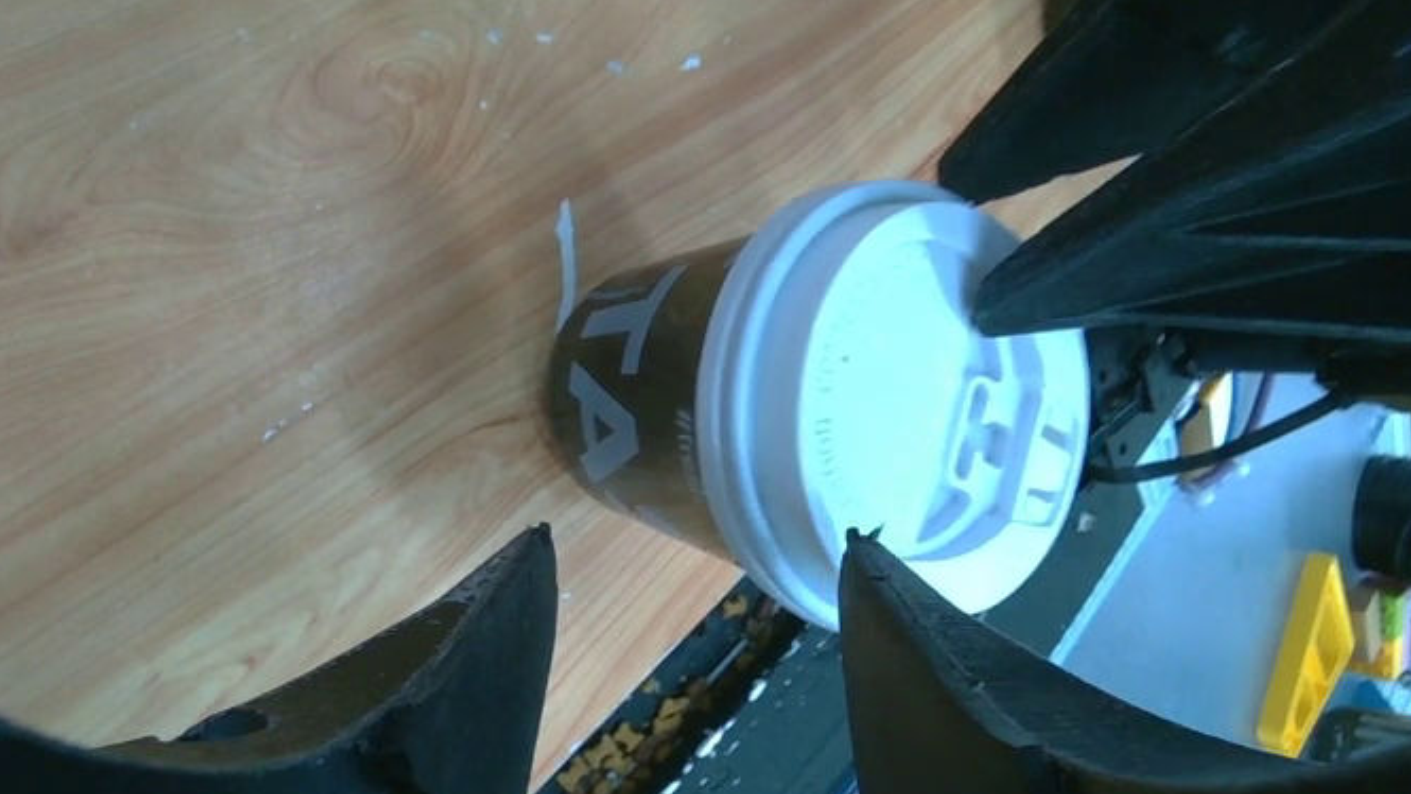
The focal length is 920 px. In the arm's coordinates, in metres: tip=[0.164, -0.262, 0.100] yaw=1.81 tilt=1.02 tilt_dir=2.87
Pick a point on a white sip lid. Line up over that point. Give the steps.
White sip lid: at (892, 423)
Where the gripper would land: (458, 496)
Error right in the picture: about 0.036 m
Error up in the picture: about 0.020 m
Picture right, in the arm's axes = (cos(yaw), sin(yaw)) = (cos(1.81), sin(1.81)) = (-0.237, 0.972)
Picture up, in the arm's axes = (-sin(yaw), cos(yaw)) = (-0.972, -0.237)
Move = error right * picture right + error up * picture up = 0.036 * (-0.237, 0.972) + 0.020 * (-0.972, -0.237) = (-0.028, 0.030) m
Target = tip + move = (0.164, -0.262) + (-0.028, 0.030) = (0.136, -0.232) m
Distance to move = sqrt((-0.028)^2 + 0.030^2) = 0.041 m
Lined up already (within 0.02 m)? 0.041 >= 0.02, so no
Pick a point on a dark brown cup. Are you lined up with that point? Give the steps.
Dark brown cup: at (624, 366)
Where the gripper would land: (458, 496)
Error right in the picture: about 0.016 m
Error up in the picture: about 0.031 m
Picture right, in the arm's axes = (cos(yaw), sin(yaw)) = (cos(1.81), sin(1.81)) = (-0.237, 0.972)
Picture up, in the arm's axes = (-sin(yaw), cos(yaw)) = (-0.972, -0.237)
Move = error right * picture right + error up * picture up = 0.016 * (-0.237, 0.972) + 0.031 * (-0.972, -0.237) = (-0.034, 0.008) m
Target = tip + move = (0.164, -0.262) + (-0.034, 0.008) = (0.130, -0.254) m
Distance to move = sqrt((-0.034)^2 + 0.008^2) = 0.035 m
Lined up (within 0.02 m)? 0.035 >= 0.02, so no
